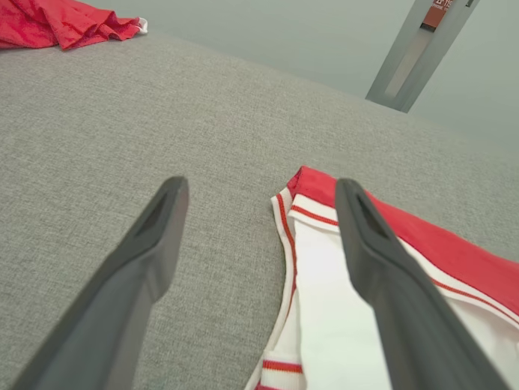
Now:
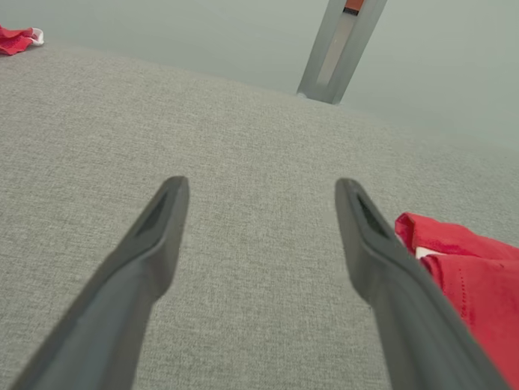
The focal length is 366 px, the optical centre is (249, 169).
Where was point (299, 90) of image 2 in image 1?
[367, 98]
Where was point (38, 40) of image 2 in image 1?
[143, 29]
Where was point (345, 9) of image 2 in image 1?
[423, 23]
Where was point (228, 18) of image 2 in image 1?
[306, 22]
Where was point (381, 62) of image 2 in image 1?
[455, 78]
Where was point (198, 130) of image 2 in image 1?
[289, 125]
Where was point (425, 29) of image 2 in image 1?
[506, 48]
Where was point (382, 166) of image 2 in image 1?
[464, 179]
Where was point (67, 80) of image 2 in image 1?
[171, 68]
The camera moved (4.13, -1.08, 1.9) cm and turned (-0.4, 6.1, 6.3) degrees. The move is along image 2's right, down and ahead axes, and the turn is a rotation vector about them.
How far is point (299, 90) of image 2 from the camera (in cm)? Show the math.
Same point in image 1: (367, 98)
Lens distortion: small
With the camera's turn undone = (367, 98) rotated by (0.4, -6.1, -6.3) degrees = (317, 87)
Parallax in x = 317 − 299 = 18 px
Pixels from centre = 317 − 249 = 68 px
Depth = (focal length × move right − pixels from centre × move ahead) ÷ parallax = (366 × 4.13 − 68 × 1.9) ÷ 18 = (1511.58 − 129.2) ÷ 18 = 1382.38 ÷ 18 = 76.8 cm
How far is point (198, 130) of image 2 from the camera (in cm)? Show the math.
Same point in image 1: (289, 125)
Lens distortion: small
With the camera's turn undone = (289, 125) rotated by (0.4, -6.1, -6.3) degrees = (245, 121)
Parallax in x = 245 − 198 = 47 px
Pixels from centre = 245 − 249 = -4 px
Depth = (focal length × move right − pixels from centre × move ahead) ÷ parallax = (366 × 4.13 − (-4) × 1.9) ÷ 47 = (1511.58 − (-7.6)) ÷ 47 = 1519.18 ÷ 47 = 32.3 cm
